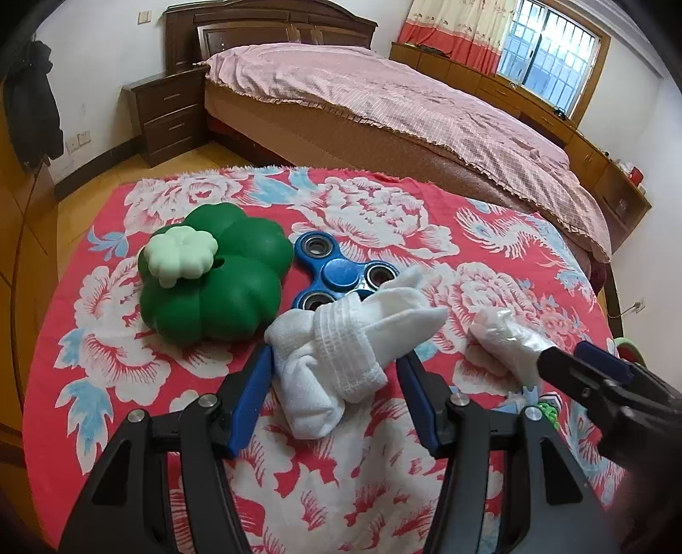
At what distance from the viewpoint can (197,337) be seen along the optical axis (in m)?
0.113

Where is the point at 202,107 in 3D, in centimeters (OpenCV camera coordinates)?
(-75.7, -97.8, 107.8)

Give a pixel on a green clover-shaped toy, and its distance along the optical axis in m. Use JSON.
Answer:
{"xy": [213, 281], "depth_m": 0.115}

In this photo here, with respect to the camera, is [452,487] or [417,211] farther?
[417,211]

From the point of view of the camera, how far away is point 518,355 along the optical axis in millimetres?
122

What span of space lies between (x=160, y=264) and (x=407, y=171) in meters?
0.708

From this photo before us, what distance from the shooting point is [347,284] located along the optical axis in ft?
0.491

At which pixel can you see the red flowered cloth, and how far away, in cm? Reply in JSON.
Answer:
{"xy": [128, 384], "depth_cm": 9.9}

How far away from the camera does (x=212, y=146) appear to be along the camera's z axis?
4.125 ft

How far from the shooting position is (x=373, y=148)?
704 mm

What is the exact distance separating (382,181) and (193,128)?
146.3 centimetres

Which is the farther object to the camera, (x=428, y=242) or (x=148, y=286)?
(x=428, y=242)

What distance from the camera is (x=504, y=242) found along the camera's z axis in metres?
0.225

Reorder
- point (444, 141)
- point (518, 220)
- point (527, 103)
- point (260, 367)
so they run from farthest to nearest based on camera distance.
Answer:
point (527, 103) → point (444, 141) → point (518, 220) → point (260, 367)

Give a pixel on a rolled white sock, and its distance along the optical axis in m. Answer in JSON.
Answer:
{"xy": [345, 341], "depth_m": 0.100}

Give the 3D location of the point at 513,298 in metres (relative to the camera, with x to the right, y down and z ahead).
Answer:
(0.145, 0.013, 0.181)

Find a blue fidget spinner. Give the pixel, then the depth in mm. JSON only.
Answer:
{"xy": [341, 272], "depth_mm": 154}

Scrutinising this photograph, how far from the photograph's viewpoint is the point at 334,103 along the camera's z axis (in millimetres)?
699

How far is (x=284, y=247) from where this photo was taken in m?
0.145

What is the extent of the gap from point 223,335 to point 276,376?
1.30 inches

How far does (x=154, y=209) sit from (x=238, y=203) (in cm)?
7.8
